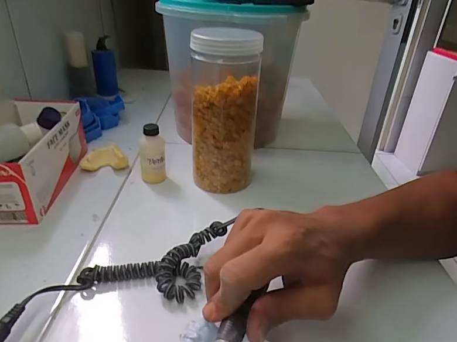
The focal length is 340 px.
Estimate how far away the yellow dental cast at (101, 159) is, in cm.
53.6
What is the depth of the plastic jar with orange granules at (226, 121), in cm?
47.4
